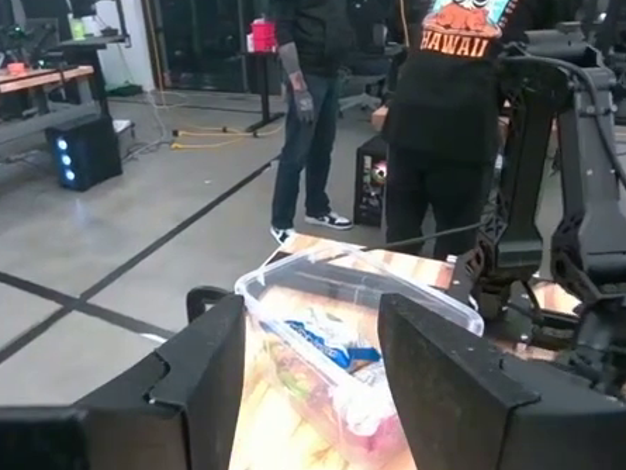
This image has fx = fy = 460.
**Question:** Looking at this photo, what's the depth of the table at (263, 425) in centimetres?
**Answer:** Roughly 56.5 cm.

**Question:** The point at (521, 89) — depth in centimetres?
**Answer:** Roughly 54.7 cm.

**Question:** In three-dimensional space, how far apart are the table at (263, 425) and the point at (159, 338) in centimetres?
**Answer:** Roughly 157.9 cm.

**Question:** Could you tell me how far apart the point at (521, 89) and the point at (512, 148) really are in centimetres?
**Answer:** Roughly 7.8 cm.

**Question:** The point at (445, 83) is how far from the camera in centimetres?
**Answer:** Roughly 124.5 cm.

